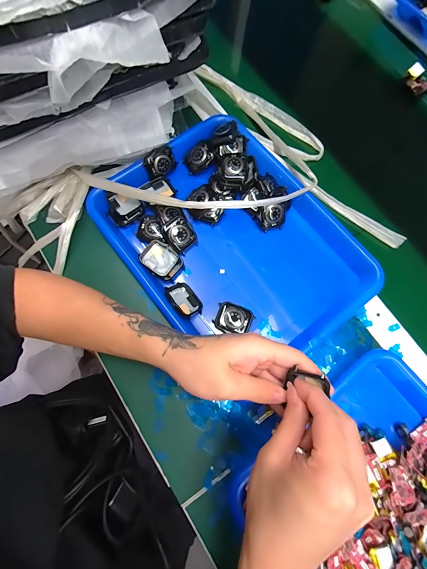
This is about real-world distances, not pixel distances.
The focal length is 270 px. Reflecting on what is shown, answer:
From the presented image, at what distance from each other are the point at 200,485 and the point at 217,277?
24.0cm

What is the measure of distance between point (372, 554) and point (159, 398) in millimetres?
253

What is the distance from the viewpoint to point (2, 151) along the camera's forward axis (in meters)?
0.280

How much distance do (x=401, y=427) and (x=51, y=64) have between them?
50.4 centimetres

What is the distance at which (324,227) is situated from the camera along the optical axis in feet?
1.214

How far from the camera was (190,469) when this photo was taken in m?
0.302

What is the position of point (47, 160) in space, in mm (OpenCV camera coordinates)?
(-195, -146, 316)

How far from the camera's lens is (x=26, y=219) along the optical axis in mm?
368

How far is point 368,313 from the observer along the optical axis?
352mm

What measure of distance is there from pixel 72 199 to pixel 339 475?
396 mm

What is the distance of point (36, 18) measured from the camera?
21.2cm

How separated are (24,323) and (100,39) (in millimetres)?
280

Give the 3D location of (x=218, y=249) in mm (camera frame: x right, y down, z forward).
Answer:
(7, -47, 366)

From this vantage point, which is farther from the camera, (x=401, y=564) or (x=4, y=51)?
(x=401, y=564)

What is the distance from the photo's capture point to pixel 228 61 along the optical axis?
0.923 m

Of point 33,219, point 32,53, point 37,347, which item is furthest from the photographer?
point 37,347

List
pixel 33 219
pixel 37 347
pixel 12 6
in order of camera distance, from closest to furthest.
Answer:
pixel 12 6 → pixel 33 219 → pixel 37 347

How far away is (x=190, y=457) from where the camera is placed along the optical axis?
30.5cm

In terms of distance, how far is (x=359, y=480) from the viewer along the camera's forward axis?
17.3cm

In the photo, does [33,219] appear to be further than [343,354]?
Yes

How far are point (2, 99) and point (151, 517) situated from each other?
52.9 cm

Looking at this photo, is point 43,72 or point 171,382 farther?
point 171,382

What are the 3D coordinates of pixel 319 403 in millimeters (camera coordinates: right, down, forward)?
(80, 89, 203)
